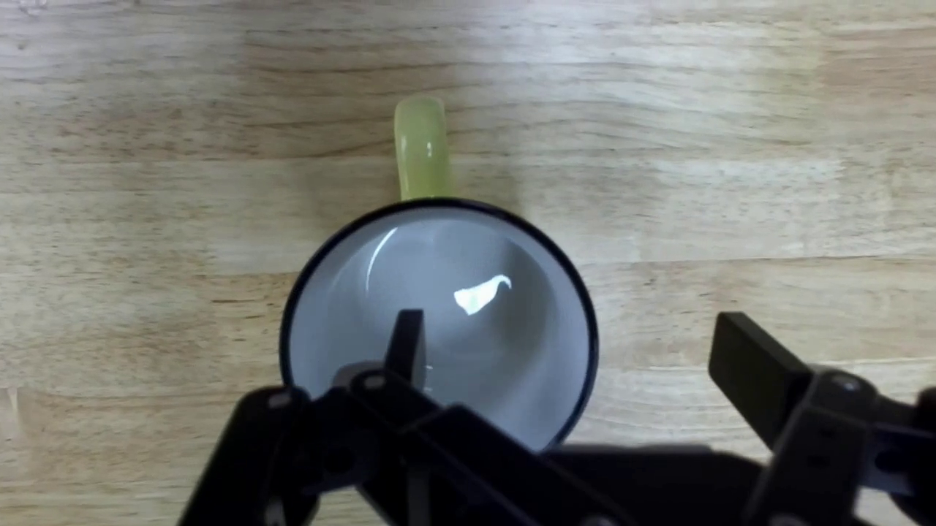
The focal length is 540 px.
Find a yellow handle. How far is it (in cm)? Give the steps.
Pixel: (424, 166)
Edge pixels: (396, 149), (447, 144)
Size in the image = √((447 - 396)² + (149 - 144)²) = 51 px
True size ≈ 1.6 cm
Distance from the camera = focal length · true size / size in the image = 540 · 1.6 / 51 = 16.9 cm
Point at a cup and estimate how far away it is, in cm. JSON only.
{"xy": [440, 254], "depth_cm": 23.3}
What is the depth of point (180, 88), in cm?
22.3
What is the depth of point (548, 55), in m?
0.23
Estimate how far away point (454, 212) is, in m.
0.15
